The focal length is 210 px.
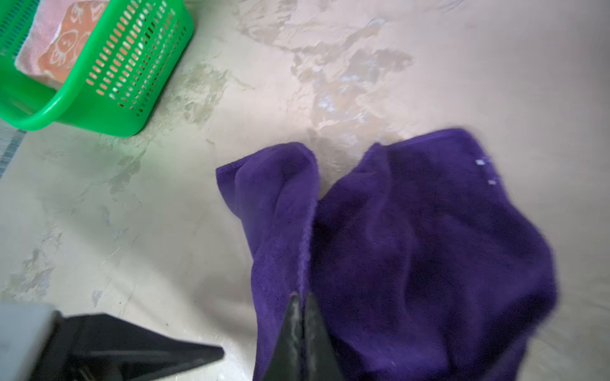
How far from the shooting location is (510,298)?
133mm

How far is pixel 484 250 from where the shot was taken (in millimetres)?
145

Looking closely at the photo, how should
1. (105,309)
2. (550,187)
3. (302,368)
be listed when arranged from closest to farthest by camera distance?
(302,368) → (550,187) → (105,309)

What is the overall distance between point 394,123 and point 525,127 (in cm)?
9.4

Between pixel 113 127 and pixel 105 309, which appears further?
pixel 113 127

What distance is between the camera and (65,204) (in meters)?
0.32

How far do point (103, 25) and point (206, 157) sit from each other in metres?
0.15

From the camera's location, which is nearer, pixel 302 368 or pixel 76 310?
pixel 302 368

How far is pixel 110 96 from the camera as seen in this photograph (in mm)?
247

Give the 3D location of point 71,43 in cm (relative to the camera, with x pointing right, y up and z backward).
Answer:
(-38.2, 22.5, -35.4)

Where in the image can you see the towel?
(412, 247)

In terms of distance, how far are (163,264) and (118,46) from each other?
23.0 cm

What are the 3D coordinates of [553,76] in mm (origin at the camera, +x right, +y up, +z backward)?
(198, 82, -168)

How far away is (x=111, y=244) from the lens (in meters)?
0.27

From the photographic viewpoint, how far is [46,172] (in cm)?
35.6

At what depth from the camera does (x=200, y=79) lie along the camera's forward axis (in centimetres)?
29.4

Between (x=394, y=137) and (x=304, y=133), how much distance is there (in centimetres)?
8.6

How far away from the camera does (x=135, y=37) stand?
0.25 meters
